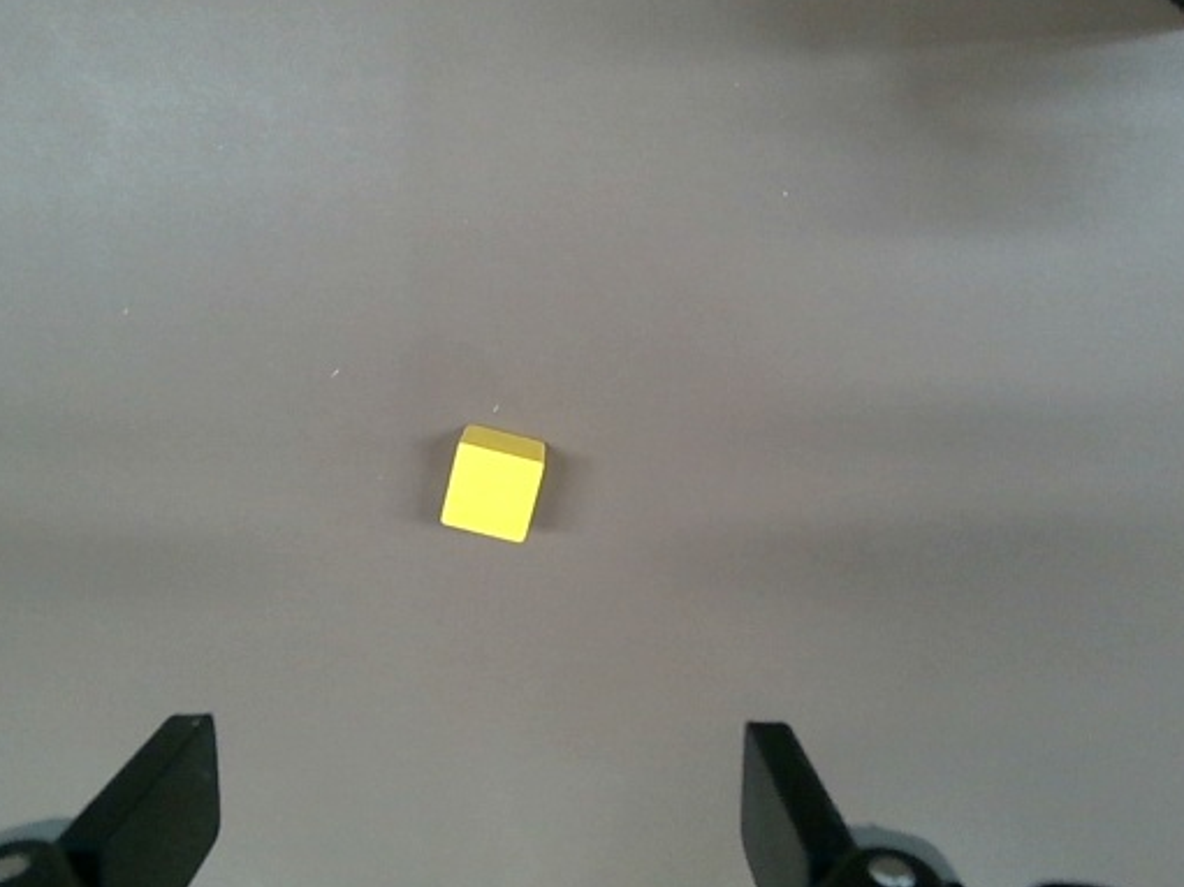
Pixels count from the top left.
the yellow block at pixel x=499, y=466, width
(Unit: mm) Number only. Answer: 48
